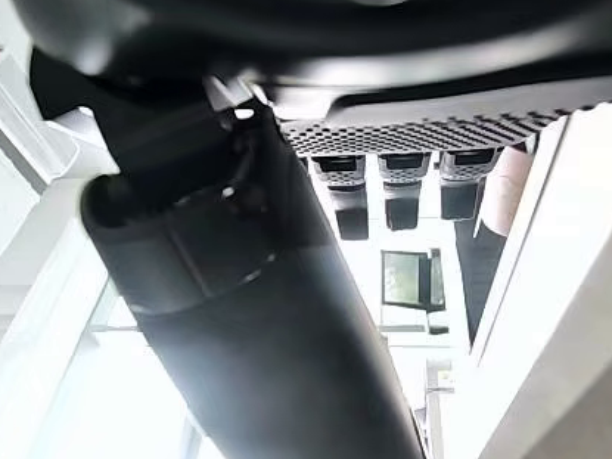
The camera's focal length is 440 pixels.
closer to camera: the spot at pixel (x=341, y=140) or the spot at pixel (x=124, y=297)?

spot at pixel (x=124, y=297)

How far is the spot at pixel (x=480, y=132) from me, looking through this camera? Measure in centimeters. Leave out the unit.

8.3

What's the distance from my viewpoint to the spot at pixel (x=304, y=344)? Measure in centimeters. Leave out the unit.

7.0

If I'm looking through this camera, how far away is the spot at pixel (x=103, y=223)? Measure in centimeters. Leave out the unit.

6.3

